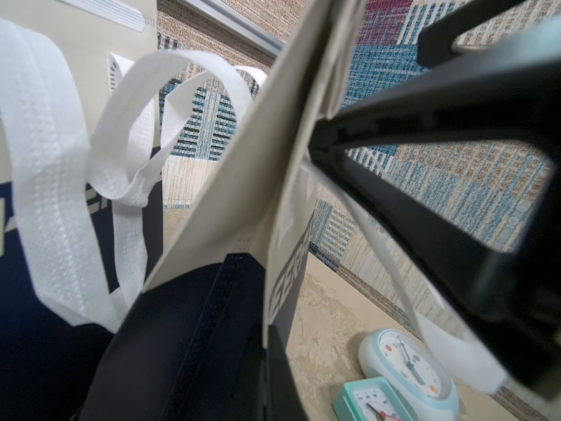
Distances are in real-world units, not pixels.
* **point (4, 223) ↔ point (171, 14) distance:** 46 centimeters
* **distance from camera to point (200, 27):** 43 centimeters
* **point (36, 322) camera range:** 10 centimeters
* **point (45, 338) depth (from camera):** 11 centimeters
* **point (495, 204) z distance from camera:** 40 centimeters
